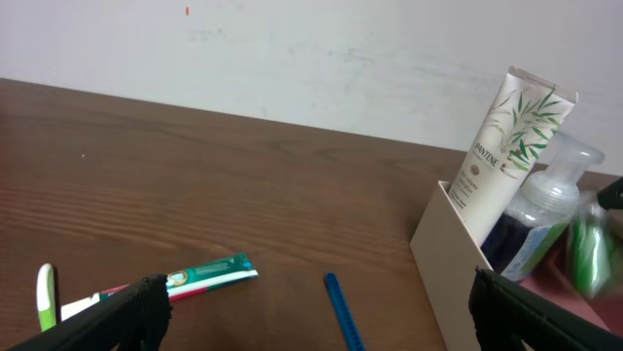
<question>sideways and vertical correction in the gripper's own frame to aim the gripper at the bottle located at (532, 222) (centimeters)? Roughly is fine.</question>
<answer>The alignment correction needed for the bottle located at (532, 222) in the gripper frame is 19 centimeters to the right and 9 centimeters down.</answer>
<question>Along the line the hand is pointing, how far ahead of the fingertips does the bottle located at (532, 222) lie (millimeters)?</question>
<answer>163 millimeters from the fingertips.</answer>
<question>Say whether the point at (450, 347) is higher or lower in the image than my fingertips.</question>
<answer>The point at (450, 347) is lower in the image.</answer>
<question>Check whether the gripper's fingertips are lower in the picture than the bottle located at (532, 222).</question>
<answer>Yes.</answer>
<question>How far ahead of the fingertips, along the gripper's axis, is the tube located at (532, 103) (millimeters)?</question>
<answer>165 millimeters or so.</answer>
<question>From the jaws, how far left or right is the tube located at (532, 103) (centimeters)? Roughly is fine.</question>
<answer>Something like 16 centimeters to the right.</answer>
